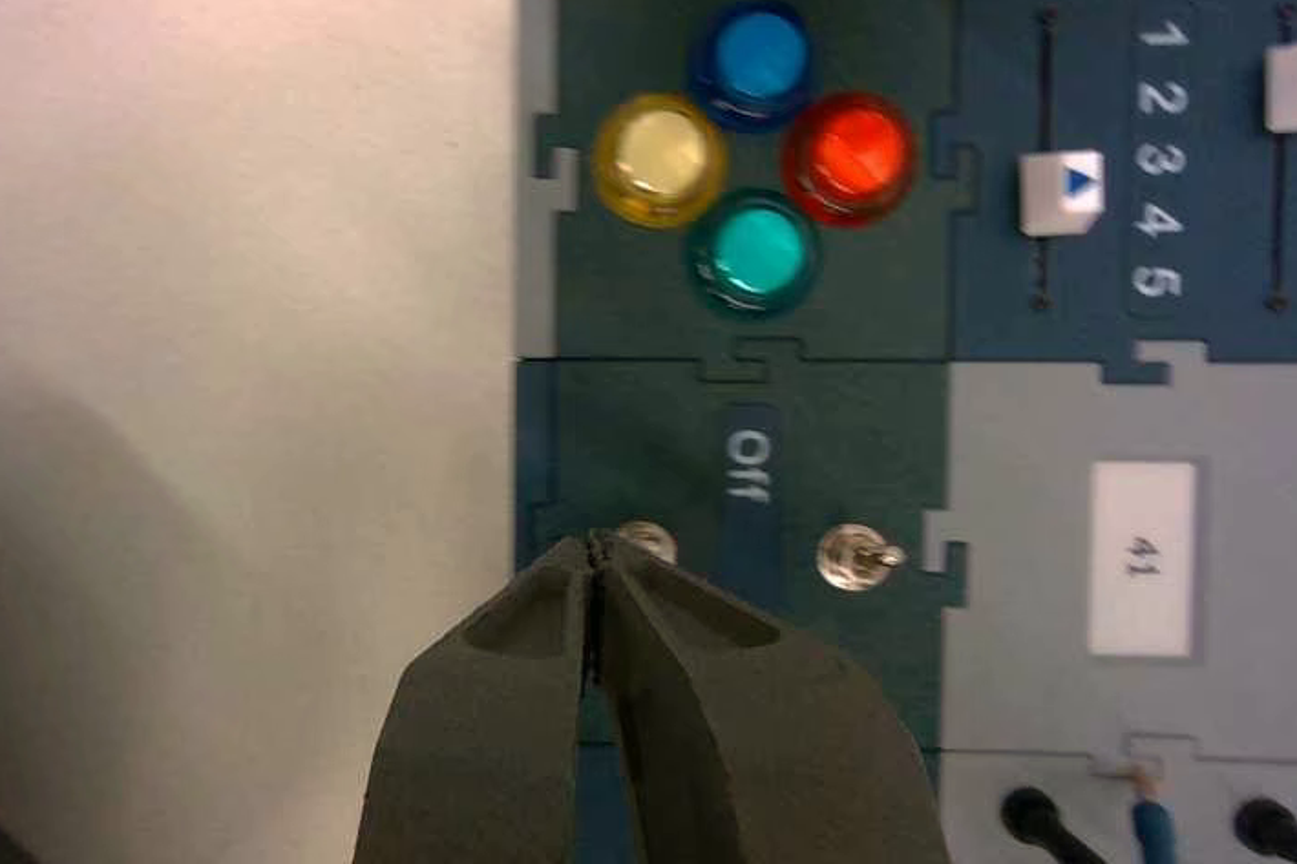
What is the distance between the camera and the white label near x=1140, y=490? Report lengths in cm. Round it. The white label near x=1140, y=490 appears at a camera distance of 19 cm.
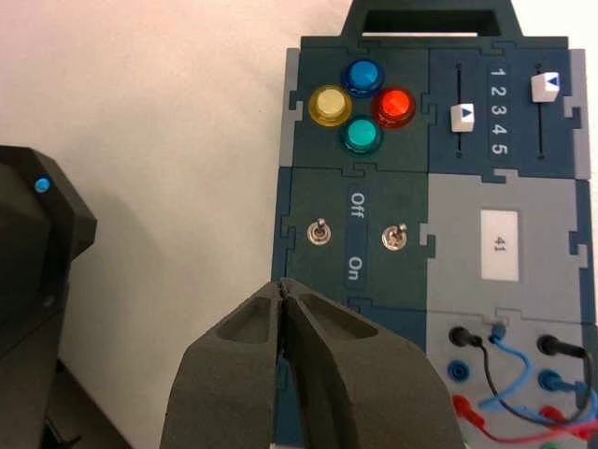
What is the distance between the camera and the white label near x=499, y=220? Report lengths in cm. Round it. The white label near x=499, y=220 appears at a camera distance of 28 cm.
